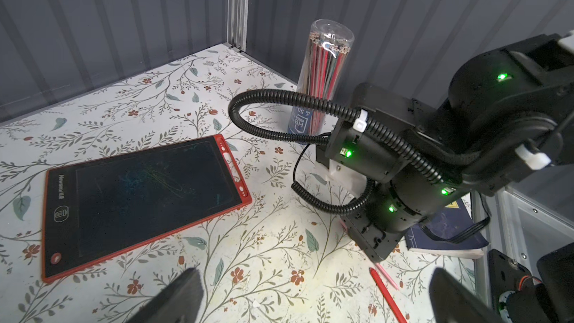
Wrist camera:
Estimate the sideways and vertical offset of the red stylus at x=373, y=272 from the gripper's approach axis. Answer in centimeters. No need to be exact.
8 cm to the right / 21 cm down

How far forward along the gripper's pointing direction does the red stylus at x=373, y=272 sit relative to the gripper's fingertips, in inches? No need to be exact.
~6 in

